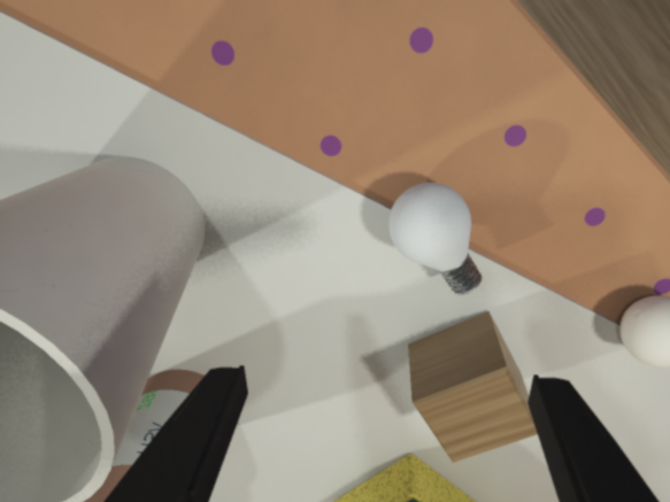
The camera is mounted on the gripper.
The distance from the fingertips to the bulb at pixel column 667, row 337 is 0.149 metres.
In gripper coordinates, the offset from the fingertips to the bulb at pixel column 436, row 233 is 0.016 metres to the right, 0.001 metres up and 0.080 metres forward.
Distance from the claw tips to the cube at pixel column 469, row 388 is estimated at 0.101 metres.
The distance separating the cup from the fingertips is 0.073 metres.
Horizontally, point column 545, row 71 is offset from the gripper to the right.
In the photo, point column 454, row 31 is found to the right of the gripper.
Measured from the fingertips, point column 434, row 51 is 0.127 metres away.
